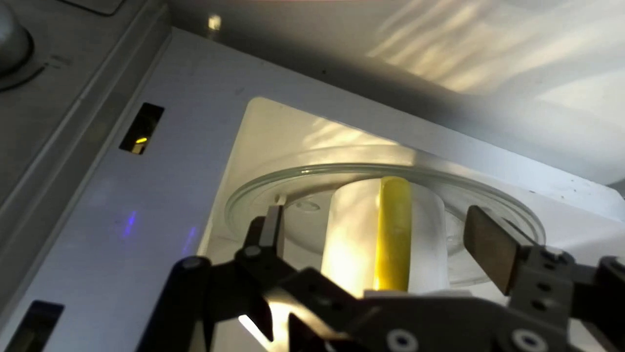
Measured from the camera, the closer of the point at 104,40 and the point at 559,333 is the point at 559,333.
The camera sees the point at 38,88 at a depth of 117 mm.
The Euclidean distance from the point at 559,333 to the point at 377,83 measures 170 mm.
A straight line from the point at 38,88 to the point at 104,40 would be 32 mm long.
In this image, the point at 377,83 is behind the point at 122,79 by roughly 73 mm.
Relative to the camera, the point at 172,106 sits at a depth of 161 mm.
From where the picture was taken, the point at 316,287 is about 91 mm away.
